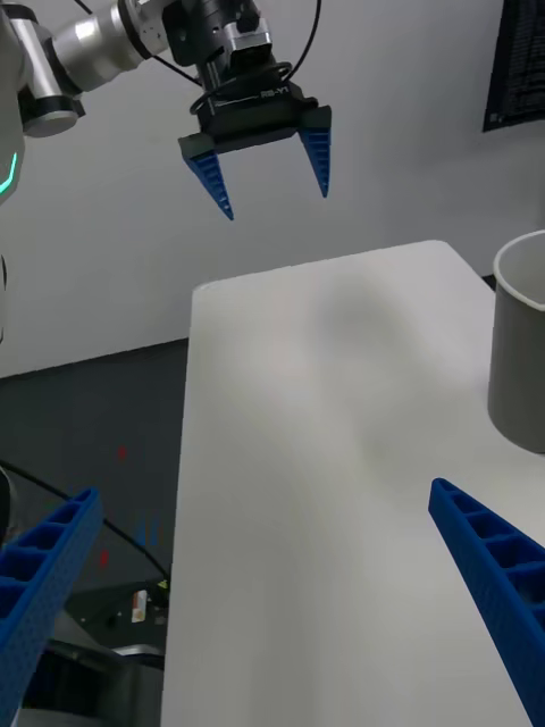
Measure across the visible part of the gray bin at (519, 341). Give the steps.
Real size ≈ 26.5 cm
Opposite edges: (516, 239), (516, 444)
Size in the image = 444 − 239 = 205 px
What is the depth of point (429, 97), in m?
1.600
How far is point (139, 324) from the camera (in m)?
2.029
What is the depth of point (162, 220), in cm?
175.0
